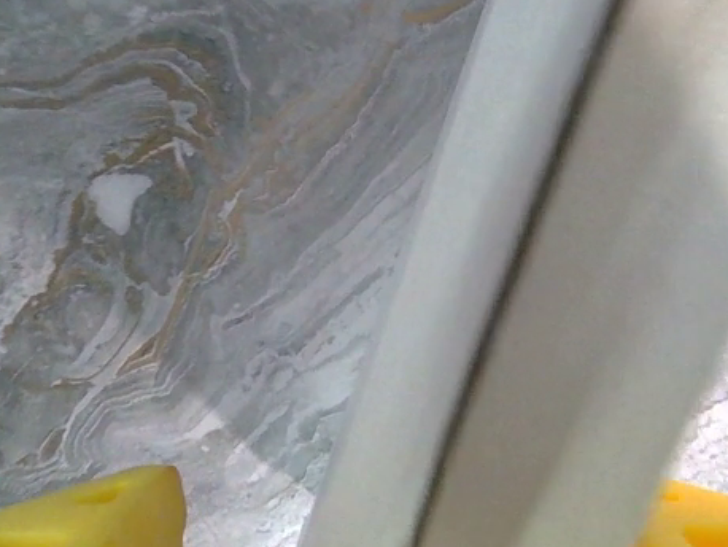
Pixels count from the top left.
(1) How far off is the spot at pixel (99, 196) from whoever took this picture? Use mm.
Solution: roughly 201mm
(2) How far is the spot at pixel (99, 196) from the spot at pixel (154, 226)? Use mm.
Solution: roughly 21mm
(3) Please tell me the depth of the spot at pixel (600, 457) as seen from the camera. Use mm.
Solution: roughly 64mm
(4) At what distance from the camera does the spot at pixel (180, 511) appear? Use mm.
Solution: roughly 98mm
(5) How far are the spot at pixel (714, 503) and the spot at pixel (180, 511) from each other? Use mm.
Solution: roughly 75mm
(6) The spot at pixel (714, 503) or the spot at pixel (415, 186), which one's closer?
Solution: the spot at pixel (714, 503)
